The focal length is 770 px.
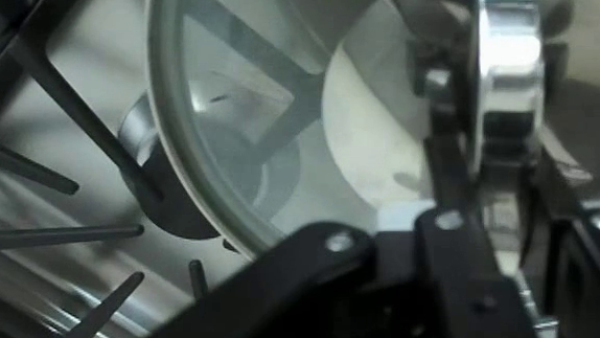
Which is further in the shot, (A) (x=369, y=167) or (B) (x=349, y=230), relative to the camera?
(A) (x=369, y=167)

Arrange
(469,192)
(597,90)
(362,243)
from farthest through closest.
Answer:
(597,90) > (469,192) > (362,243)

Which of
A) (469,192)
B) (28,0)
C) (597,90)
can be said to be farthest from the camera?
(28,0)

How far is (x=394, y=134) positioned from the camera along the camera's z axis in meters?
0.185

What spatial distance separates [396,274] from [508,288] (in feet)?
0.078

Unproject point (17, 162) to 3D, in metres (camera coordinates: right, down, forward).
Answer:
(-0.148, -0.004, 0.413)

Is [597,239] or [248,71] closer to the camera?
[597,239]

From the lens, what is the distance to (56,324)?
1.673 ft

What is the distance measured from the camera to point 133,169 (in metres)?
0.409

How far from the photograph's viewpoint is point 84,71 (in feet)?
1.375

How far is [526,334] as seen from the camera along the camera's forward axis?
0.093 meters

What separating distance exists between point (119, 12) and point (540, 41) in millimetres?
288

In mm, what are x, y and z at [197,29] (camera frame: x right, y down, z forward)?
(-25, -34, 188)

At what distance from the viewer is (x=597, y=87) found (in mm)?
175

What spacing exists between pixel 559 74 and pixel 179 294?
388mm

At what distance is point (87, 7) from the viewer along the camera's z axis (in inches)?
15.48

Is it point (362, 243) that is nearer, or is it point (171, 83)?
point (362, 243)

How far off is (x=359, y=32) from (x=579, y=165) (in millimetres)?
62

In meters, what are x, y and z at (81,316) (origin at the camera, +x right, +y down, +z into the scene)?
(-0.141, 0.095, 0.515)

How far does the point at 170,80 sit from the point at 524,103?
0.286ft

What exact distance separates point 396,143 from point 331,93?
0.80 inches

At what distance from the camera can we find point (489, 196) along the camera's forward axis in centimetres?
16.0

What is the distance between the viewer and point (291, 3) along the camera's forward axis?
7.26 inches
